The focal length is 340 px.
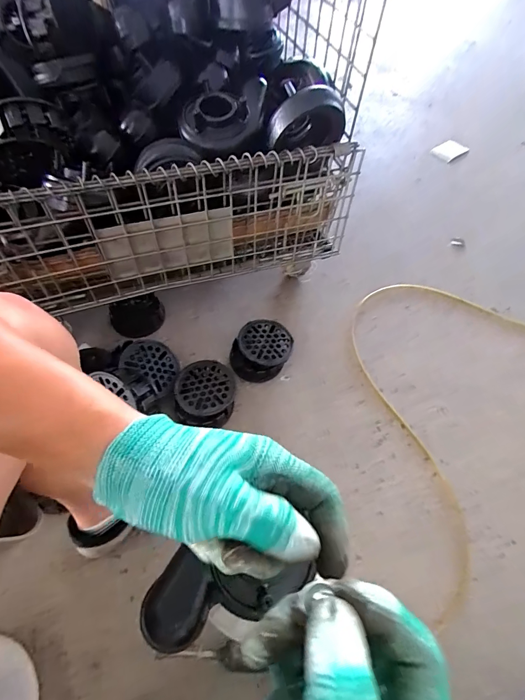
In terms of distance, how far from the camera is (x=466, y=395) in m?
0.838

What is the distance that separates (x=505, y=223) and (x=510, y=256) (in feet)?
0.531

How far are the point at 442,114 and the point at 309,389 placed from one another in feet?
4.732

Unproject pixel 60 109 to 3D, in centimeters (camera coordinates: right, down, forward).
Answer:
(-33.4, -39.7, 56.9)

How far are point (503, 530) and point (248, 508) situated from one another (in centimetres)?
73.9

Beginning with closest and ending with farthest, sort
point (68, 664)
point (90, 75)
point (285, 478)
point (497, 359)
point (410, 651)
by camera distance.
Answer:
point (410, 651)
point (285, 478)
point (68, 664)
point (90, 75)
point (497, 359)

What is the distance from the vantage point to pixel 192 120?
2.067 ft

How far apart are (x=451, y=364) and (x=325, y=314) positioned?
34.1 centimetres

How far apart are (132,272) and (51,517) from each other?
19.29 inches

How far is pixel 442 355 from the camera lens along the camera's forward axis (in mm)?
884

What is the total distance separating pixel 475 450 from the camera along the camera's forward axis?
0.771 meters

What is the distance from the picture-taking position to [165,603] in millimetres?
386

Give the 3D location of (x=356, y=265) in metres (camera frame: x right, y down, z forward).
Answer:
(0.262, -0.236, 0.964)

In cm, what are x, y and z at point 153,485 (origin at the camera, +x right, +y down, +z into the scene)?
(-5.7, 7.1, 18.1)

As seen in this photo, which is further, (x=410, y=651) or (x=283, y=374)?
(x=283, y=374)

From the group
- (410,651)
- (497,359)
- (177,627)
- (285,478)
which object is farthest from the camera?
(497,359)

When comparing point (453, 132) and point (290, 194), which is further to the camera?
point (453, 132)

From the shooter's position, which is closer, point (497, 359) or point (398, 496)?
point (398, 496)

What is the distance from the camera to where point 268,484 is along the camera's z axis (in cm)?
20.1

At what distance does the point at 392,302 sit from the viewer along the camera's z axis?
95.4cm

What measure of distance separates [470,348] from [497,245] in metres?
0.436

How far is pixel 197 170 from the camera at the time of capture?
563mm

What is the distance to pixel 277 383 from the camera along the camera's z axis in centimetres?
82.8
